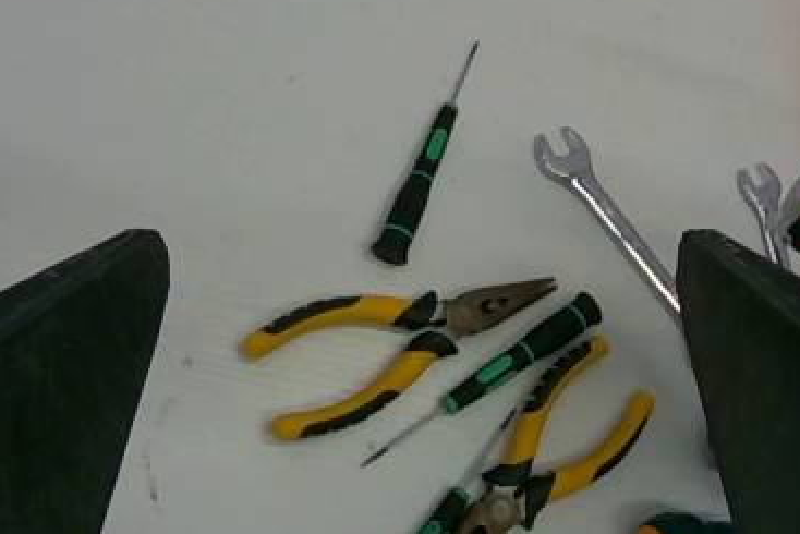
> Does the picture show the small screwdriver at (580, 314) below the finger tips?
Yes.
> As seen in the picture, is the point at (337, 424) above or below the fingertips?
Below.
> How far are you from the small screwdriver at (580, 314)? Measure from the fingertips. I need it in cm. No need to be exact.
31 centimeters.
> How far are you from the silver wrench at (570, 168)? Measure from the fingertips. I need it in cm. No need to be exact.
34 centimeters.
